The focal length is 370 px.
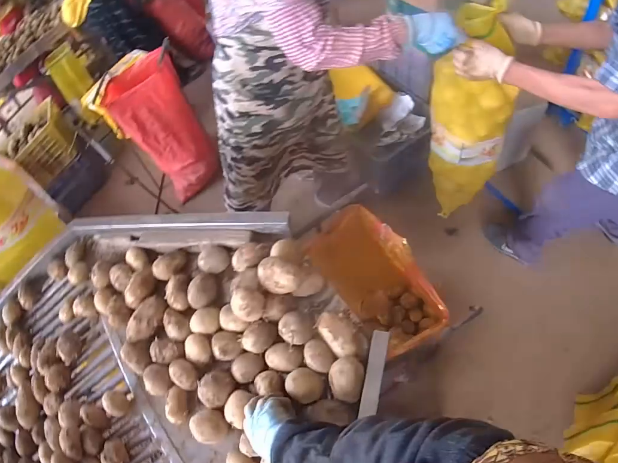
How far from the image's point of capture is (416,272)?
0.667 meters

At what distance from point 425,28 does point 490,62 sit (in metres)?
0.160

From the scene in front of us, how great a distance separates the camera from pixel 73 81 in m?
1.657

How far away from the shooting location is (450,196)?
3.502 feet

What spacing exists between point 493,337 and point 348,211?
931mm

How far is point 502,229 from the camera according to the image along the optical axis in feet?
4.189

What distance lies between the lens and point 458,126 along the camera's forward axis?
84.8 centimetres

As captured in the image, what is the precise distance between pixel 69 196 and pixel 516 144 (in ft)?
7.534

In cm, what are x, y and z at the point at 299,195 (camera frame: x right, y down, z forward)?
(-4.2, -15.3, 157.3)

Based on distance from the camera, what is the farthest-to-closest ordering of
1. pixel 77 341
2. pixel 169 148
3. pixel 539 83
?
1. pixel 169 148
2. pixel 77 341
3. pixel 539 83

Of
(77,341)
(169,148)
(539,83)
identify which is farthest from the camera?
(169,148)

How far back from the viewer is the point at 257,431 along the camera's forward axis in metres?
0.443

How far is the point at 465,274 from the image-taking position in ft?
4.532

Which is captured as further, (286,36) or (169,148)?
(169,148)

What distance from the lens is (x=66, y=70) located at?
1681mm

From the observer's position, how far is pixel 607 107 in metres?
0.470

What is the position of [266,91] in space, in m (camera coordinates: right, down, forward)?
(-0.115, -0.343, 0.860)

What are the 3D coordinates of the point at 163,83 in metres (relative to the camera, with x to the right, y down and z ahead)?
(-0.552, -0.531, 1.189)

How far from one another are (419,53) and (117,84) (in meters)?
1.190

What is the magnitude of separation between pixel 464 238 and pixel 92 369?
1.314 metres

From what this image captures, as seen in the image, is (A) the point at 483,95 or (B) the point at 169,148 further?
(B) the point at 169,148

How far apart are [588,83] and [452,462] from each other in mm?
626
